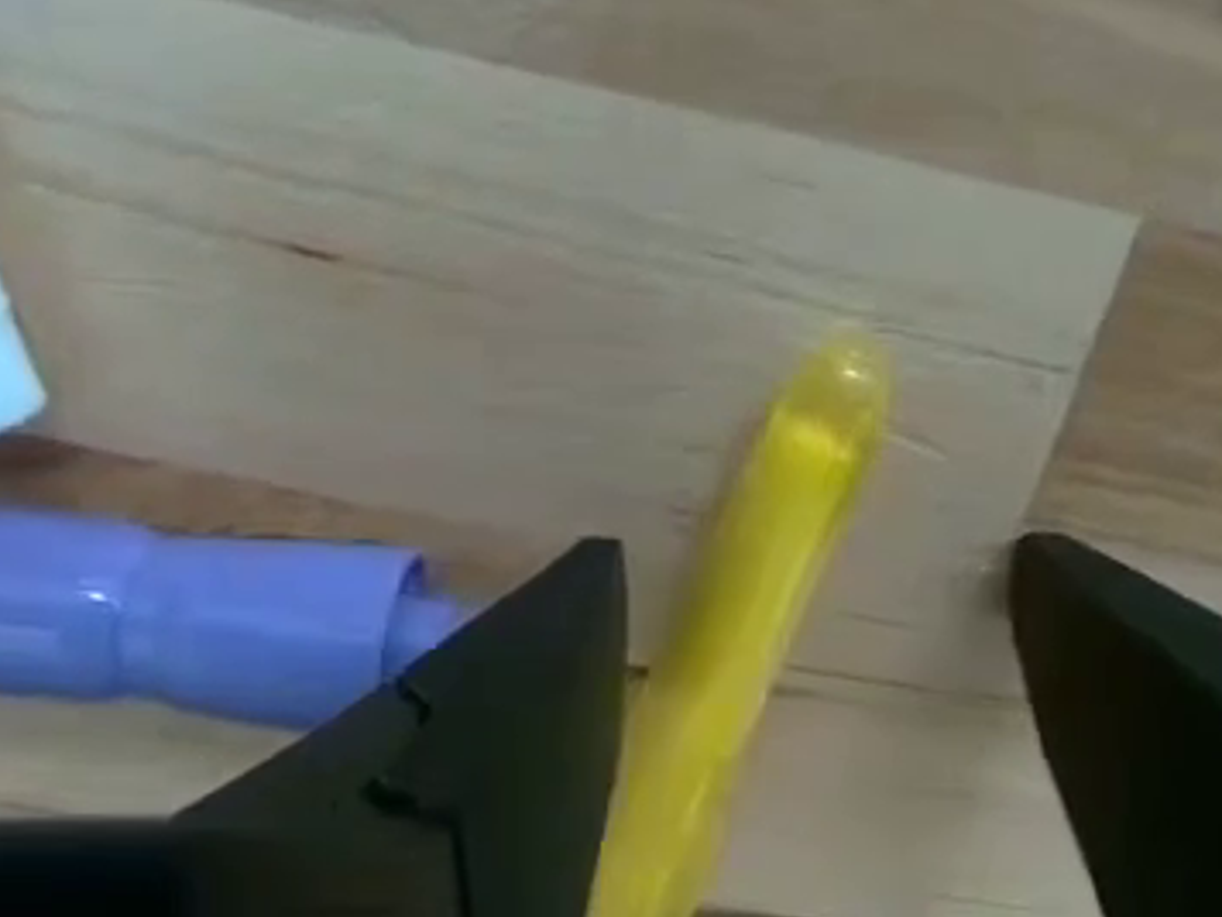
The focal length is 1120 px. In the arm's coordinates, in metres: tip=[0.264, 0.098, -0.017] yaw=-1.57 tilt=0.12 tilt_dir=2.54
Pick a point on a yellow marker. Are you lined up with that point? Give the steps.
Yellow marker: pixel (698, 702)
Where the gripper would land: (837, 578)
Gap right in the image: about -0.013 m
Gap up in the image: about -0.009 m
Image right, in the arm's axes = (cos(yaw), sin(yaw)) = (cos(-1.57), sin(-1.57)) = (0.001, -1.000)
Image up, in the arm's axes = (-sin(yaw), cos(yaw)) = (1.000, 0.001)
Move = gap right * image right + gap up * image up = -0.013 * (0.001, -1.000) + (-0.009) * (1.000, 0.001) = (-0.009, 0.013) m
Goal = tip + move = (0.264, 0.098) + (-0.009, 0.013) = (0.255, 0.111) m
Length of the move = sqrt((-0.009)^2 + 0.013^2) = 0.016 m
Lined up (within 0.02 m)? 0.016 < 0.02, so yes
